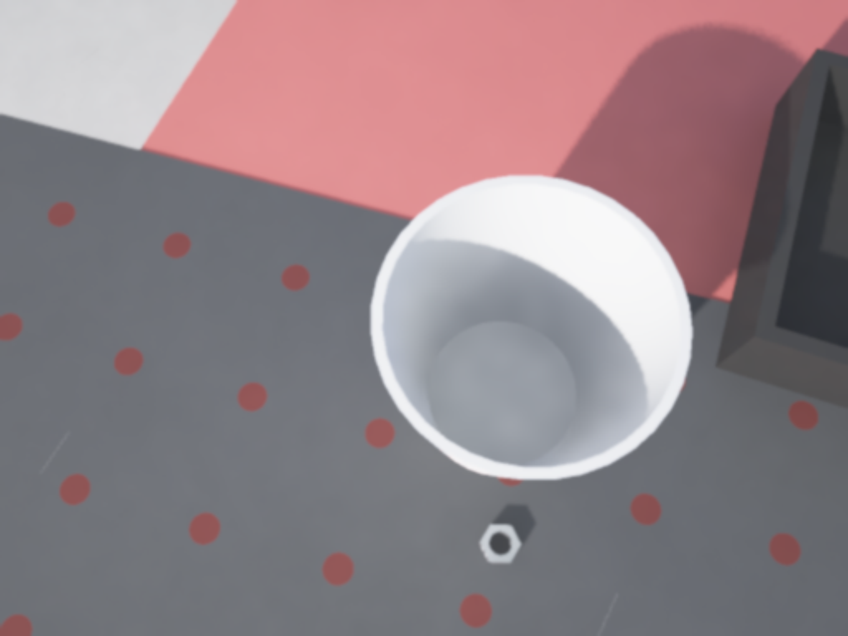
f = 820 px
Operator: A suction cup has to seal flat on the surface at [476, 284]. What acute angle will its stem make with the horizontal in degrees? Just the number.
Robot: 9
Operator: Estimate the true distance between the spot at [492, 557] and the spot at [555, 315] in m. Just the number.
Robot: 0.092
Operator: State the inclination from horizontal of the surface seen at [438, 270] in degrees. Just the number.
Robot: 81
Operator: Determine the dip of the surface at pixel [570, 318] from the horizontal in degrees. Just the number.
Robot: 81
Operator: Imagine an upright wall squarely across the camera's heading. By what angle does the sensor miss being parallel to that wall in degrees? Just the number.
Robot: 71
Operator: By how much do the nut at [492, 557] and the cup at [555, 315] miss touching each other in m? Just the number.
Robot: 0.018
